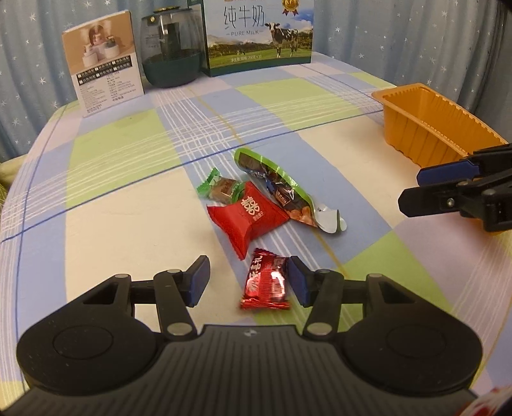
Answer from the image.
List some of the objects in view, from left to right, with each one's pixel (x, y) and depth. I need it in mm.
white brown box: [100, 54]; 306 mm
dark green humidifier: [171, 52]; 378 mm
green snack packet: [216, 187]; 213 mm
red candy packet: [244, 221]; 171 mm
red candy packet: [265, 287]; 151 mm
green snack packet: [299, 205]; 188 mm
orange plastic basket: [429, 129]; 201 mm

